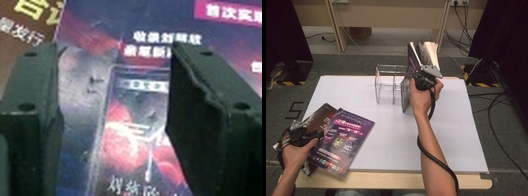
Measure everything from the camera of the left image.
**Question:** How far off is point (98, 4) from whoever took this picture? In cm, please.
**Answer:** 16 cm.

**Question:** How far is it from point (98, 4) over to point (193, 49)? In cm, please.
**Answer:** 7 cm.

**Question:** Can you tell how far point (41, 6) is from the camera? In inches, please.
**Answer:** 6 in.

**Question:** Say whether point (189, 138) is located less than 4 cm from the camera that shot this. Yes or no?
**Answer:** No.

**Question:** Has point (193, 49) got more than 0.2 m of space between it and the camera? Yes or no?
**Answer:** No.

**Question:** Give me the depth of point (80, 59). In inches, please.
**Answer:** 6 in.

